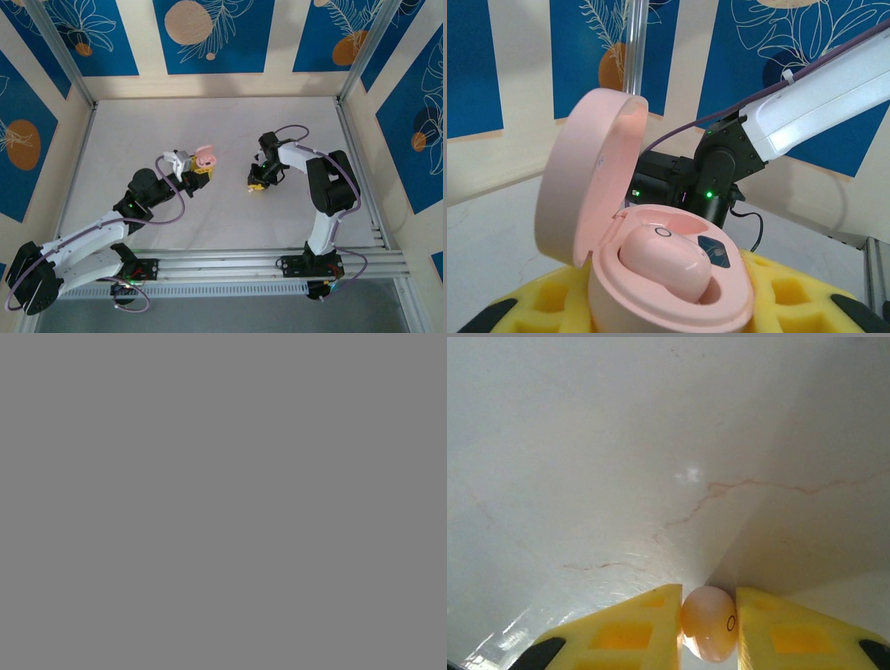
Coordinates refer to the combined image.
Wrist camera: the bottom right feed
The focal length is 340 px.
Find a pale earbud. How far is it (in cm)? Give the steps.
Position in the image: (708, 627)
Endpoints: (708, 585), (708, 661)
Apparent size = 661 - 585 = 76 px
Actual size ≈ 1.9 cm
Depth = focal length · actual size / apparent size = 340 · 1.9 / 76 = 8.5 cm
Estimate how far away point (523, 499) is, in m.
0.116
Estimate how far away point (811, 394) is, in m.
0.058
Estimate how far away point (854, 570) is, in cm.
7.3
